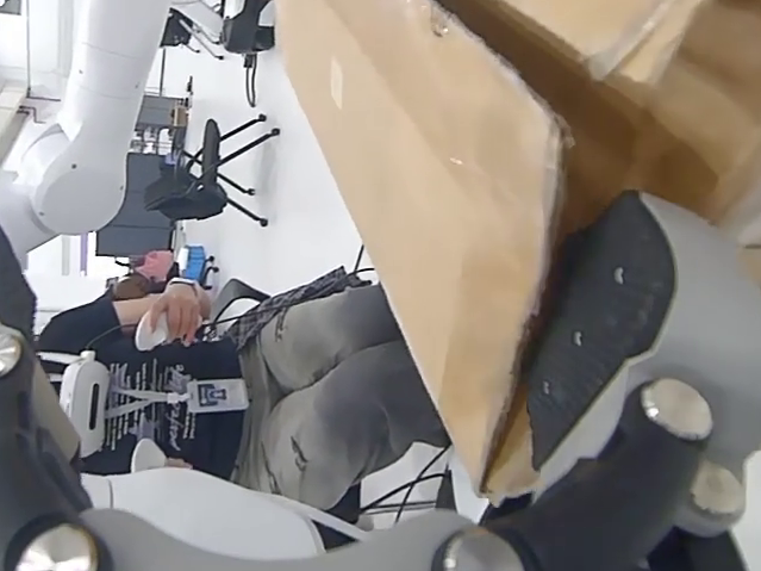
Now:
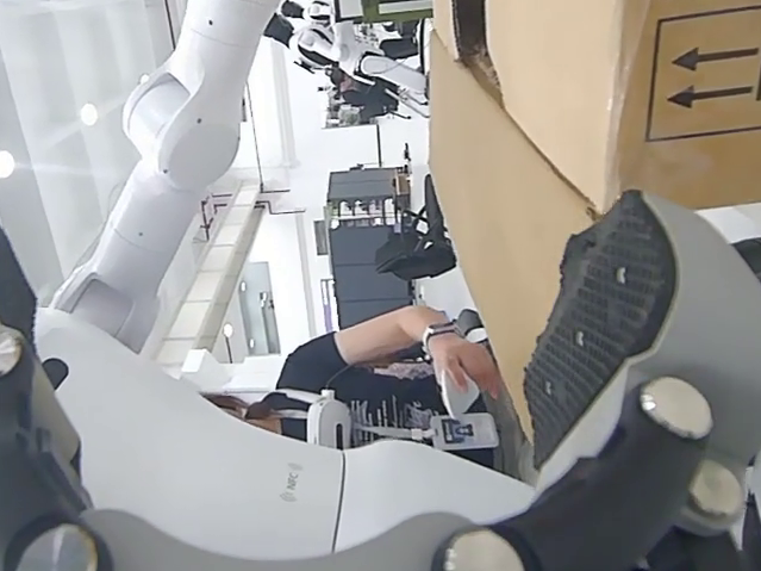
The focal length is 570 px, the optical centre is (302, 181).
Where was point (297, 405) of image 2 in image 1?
[55, 368]
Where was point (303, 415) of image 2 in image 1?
[59, 377]
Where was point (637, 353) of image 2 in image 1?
on the gripper
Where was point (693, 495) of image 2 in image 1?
on the gripper
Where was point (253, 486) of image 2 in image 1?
hidden
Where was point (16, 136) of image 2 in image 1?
out of view
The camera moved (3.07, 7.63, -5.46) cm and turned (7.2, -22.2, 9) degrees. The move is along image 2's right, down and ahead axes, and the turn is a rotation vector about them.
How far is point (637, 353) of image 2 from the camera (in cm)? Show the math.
Same point in image 1: it moves with the camera, so can't triangulate
Depth by eye ≈ 7.6 cm
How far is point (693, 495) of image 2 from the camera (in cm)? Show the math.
Same point in image 1: it moves with the camera, so can't triangulate
Depth by eye ≈ 6.8 cm
